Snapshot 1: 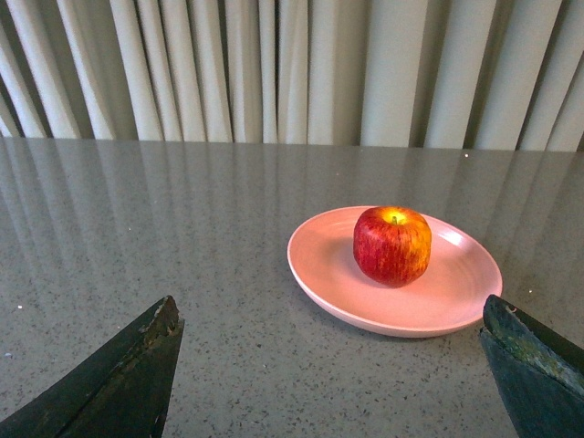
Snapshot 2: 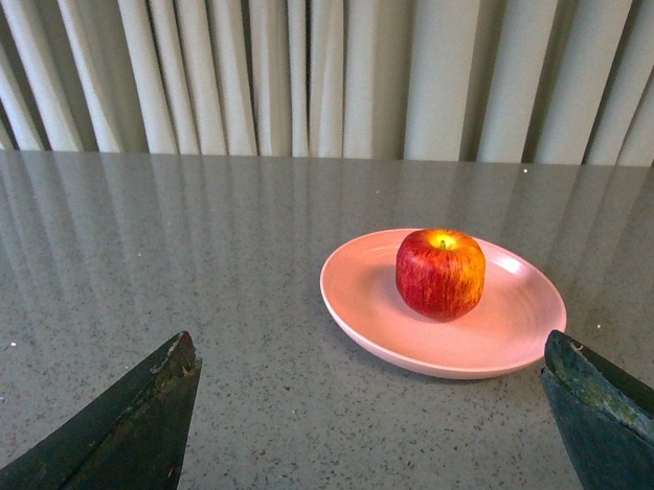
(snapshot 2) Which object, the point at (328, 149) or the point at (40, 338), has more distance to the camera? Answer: The point at (328, 149) is more distant.
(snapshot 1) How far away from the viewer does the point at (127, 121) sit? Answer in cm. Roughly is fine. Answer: Its depth is about 73 centimeters.
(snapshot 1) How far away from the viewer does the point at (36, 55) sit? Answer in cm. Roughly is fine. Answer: Around 64 centimeters.
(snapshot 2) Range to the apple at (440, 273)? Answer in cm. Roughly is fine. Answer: Depth: 31 centimeters.
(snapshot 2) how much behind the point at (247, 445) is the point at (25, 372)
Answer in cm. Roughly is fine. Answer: Roughly 4 centimeters.
